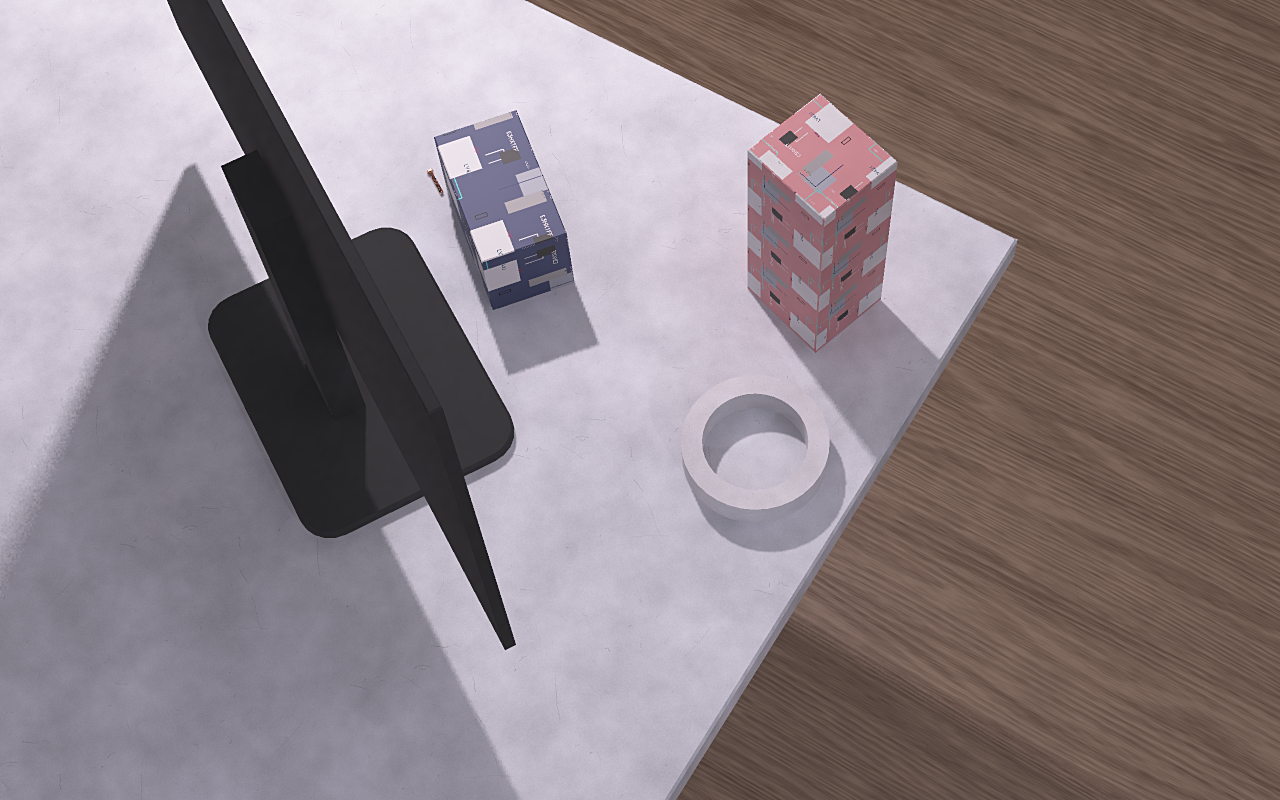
| the monitor located at [323, 295] observed depth | 4.4 feet |
| depth to the box located at [505, 209] | 4.8 feet |
| camera-to-spot at [194, 34] distance | 4.4 feet |
| larger camera distance the spot at [946, 390] or the spot at [434, 524] | the spot at [946, 390] |
| distance between the monitor located at [323, 295] and the box located at [505, 209] | 0.6 feet |
| depth of the spot at [470, 233] | 4.8 feet |
